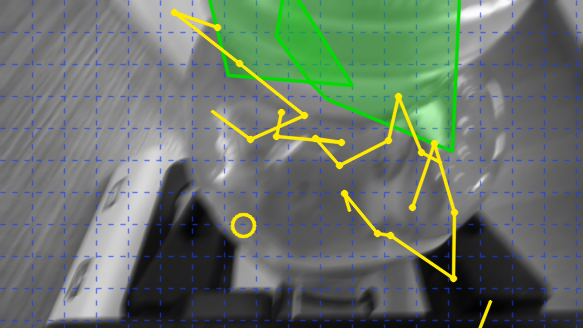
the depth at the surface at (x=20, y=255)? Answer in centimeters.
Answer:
13.1
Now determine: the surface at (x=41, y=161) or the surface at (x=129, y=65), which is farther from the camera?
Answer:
surface at (x=129, y=65)
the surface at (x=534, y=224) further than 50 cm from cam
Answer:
no
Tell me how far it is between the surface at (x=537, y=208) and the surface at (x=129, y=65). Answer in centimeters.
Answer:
39.9
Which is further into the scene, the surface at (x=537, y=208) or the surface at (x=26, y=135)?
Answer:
surface at (x=537, y=208)
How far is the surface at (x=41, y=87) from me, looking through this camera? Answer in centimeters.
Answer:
15.4
